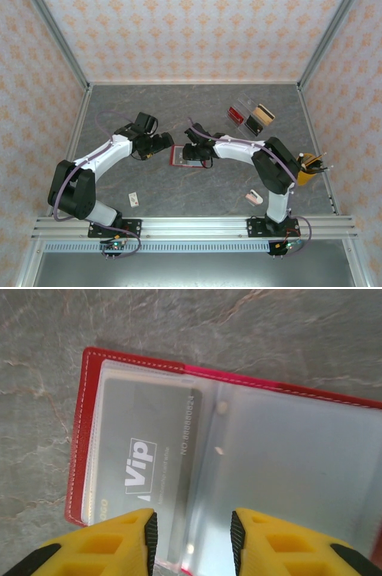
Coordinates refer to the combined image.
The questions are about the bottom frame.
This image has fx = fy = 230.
A string stretched from the grey Vip credit card at pixel (142, 463) to pixel (231, 528) would measure 5.2 centimetres.
Looking through the camera, the grey Vip credit card at pixel (142, 463) is about 11.6 centimetres away.
Pixel (234, 471) and pixel (300, 560) sit about 4.6 centimetres from each other.
Looking at pixel (142, 502) and pixel (339, 523), the camera sits closer to pixel (339, 523).
